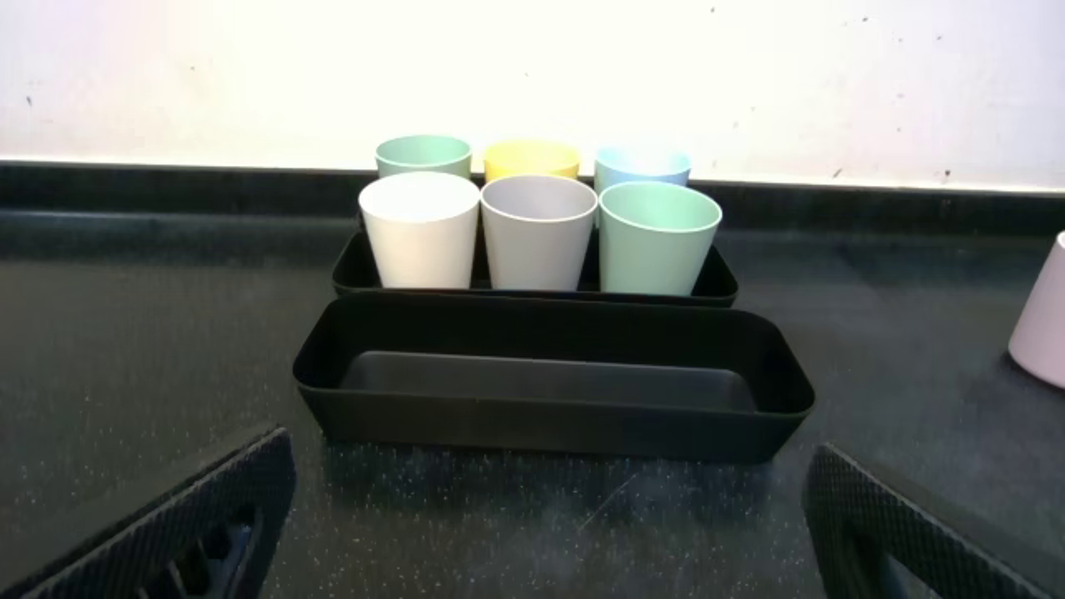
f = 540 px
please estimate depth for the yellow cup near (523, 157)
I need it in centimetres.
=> Roughly 41.8cm
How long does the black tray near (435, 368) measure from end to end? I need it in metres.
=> Roughly 0.272m
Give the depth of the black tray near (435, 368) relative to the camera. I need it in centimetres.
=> Roughly 34.1cm
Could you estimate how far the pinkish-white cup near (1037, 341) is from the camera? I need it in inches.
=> Roughly 13.9in
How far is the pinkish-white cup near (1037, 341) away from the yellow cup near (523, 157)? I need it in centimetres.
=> Roughly 37.3cm
